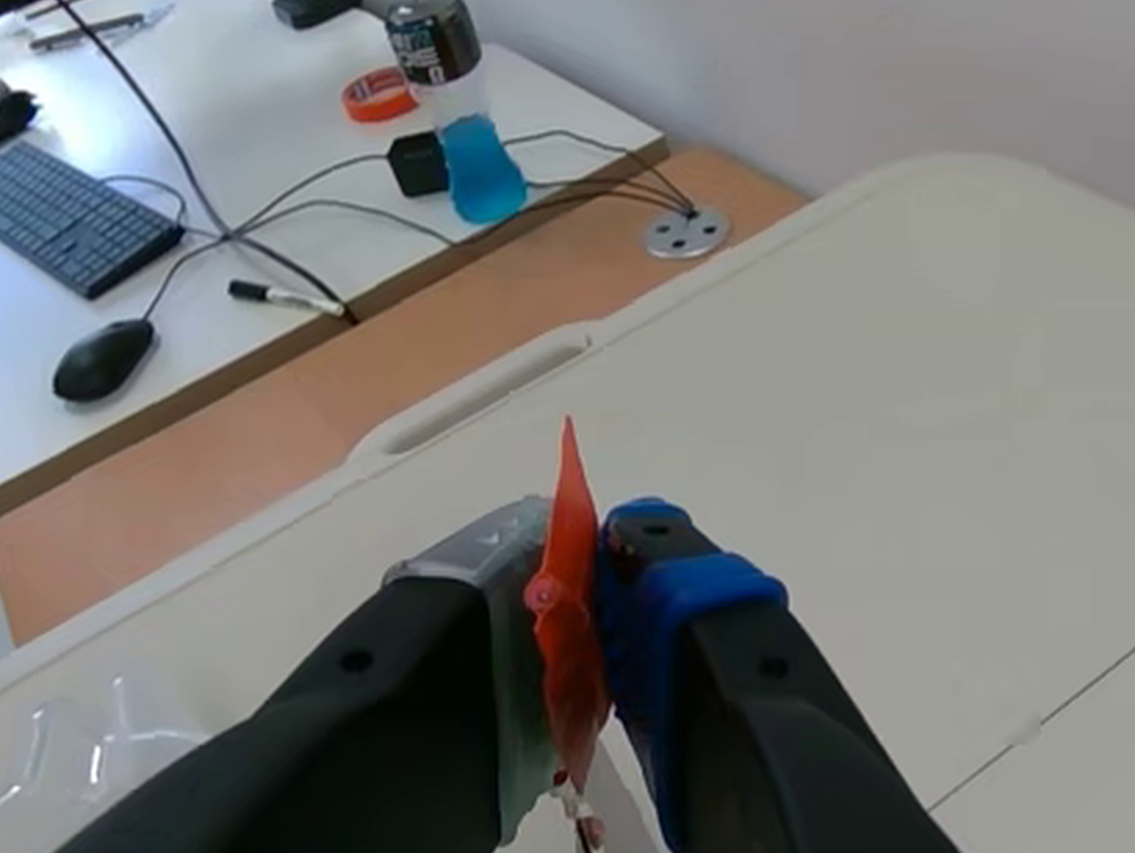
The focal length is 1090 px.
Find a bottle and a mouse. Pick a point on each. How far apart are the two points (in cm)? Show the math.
Bottle: pixel (430, 26), depth ≈ 85.4 cm
Mouse: pixel (98, 364), depth ≈ 90.1 cm
Offset in the image plane ≈ 39.1 cm
Depth offset = 90.1 - 85.4 = 4.7 cm
Straight-line distance = √(offset in the image plane² + depth offset²) = √(39.1² + 4.7²) = 39.4 cm
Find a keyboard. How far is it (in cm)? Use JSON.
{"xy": [51, 211], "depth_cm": 113.2}
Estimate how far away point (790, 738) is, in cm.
8.0
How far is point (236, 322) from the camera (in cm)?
94.1
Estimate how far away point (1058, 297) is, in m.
0.46
